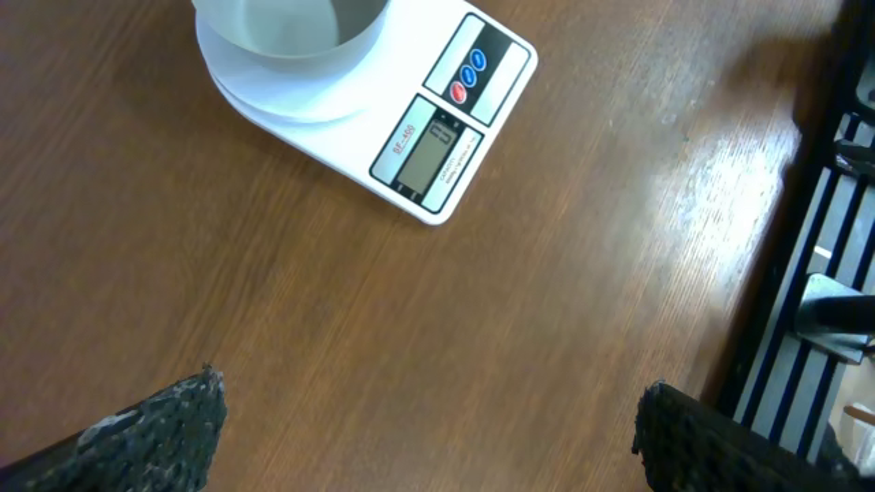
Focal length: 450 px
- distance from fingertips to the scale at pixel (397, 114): 24.3 centimetres.
